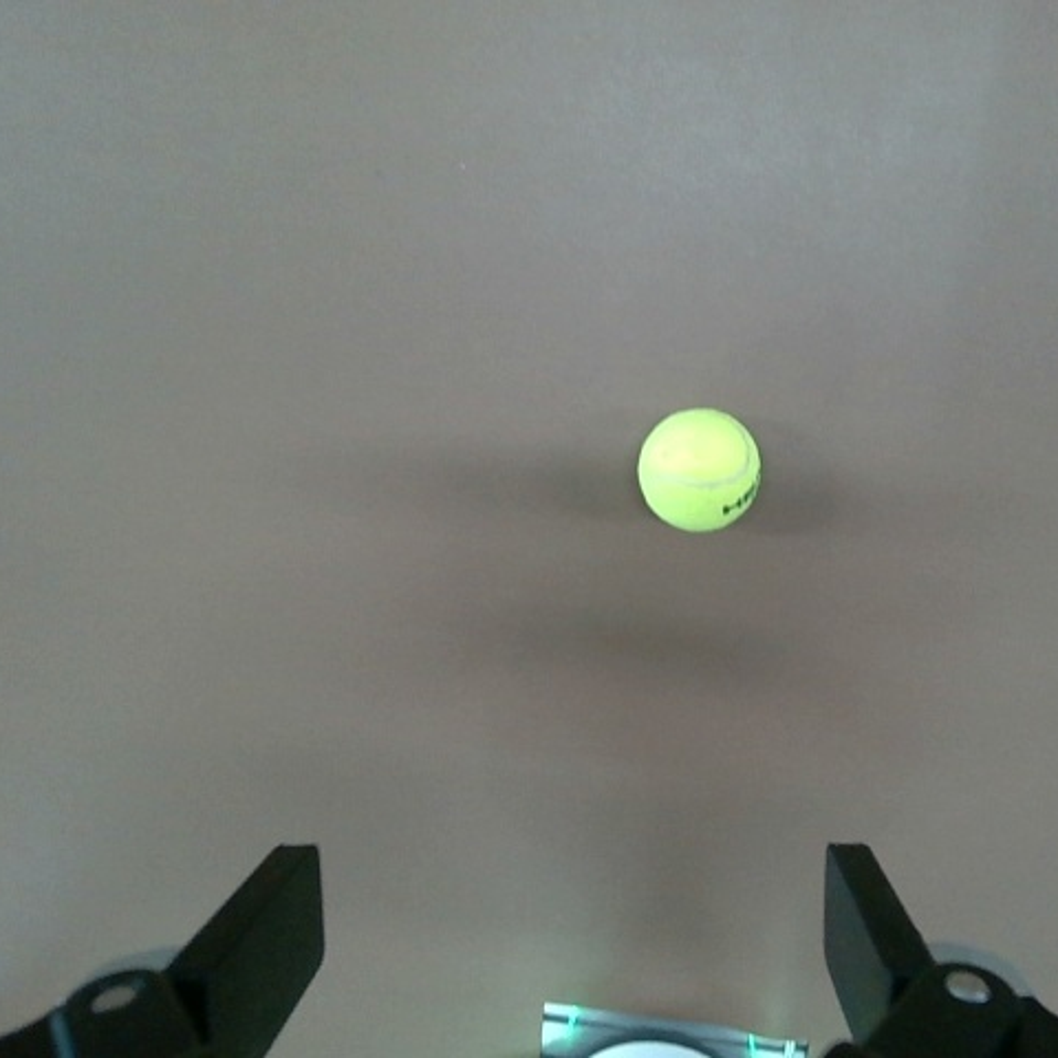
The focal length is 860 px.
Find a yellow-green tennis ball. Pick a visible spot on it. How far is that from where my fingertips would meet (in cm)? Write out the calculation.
Where the fingertips would meet: pixel (576, 861), depth: about 16.4 cm
Yellow-green tennis ball: pixel (699, 461), depth: about 43.5 cm
Forward = object depth - fingertip depth = 43.5 - 16.4 = 27.1 cm
Right of the fingertips: about 4.6 cm
Down from the fingertips: about -10.1 cm
Total distance = sqrt(forward^2 + right^2 + down^2) = sqrt(27.1^2 + 4.6^2 + (-10.1)^2) = 29.3 cm
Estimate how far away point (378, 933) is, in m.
0.61
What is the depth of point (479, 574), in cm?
52.5
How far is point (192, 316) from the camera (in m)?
0.49
